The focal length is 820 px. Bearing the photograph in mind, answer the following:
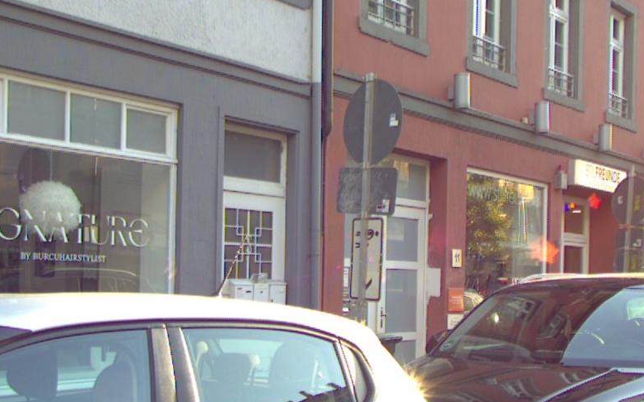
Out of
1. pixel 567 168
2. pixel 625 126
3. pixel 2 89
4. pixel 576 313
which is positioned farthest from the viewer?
pixel 625 126

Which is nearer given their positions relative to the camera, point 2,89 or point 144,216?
point 2,89

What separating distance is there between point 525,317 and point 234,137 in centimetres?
466

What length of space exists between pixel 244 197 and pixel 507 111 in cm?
536

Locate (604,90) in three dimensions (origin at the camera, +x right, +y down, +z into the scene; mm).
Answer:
(4785, -1779, 15086)

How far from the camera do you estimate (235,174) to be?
8452 mm

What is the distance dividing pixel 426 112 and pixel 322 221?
101 inches

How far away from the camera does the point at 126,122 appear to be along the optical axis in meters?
7.32

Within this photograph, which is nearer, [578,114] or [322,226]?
[322,226]

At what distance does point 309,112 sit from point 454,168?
2968 millimetres

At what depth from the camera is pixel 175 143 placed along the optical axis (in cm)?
778

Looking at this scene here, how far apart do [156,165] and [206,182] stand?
0.55 metres

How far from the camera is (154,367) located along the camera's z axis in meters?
3.62

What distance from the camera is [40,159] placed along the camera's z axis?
394 inches

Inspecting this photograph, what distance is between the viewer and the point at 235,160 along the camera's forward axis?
9.74 metres

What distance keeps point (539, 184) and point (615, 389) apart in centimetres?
999

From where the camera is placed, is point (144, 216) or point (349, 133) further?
point (144, 216)

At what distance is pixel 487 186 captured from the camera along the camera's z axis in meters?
14.7

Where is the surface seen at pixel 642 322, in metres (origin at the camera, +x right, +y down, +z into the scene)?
(2.51, 0.94, 6.78)

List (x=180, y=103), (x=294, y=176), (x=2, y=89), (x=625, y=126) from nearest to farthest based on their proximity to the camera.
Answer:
(x=2, y=89)
(x=180, y=103)
(x=294, y=176)
(x=625, y=126)

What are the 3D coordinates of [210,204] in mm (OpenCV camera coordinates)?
(-1090, 33, 7948)

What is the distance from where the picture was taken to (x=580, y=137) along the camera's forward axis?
1410 centimetres

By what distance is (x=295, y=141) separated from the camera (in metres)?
8.98
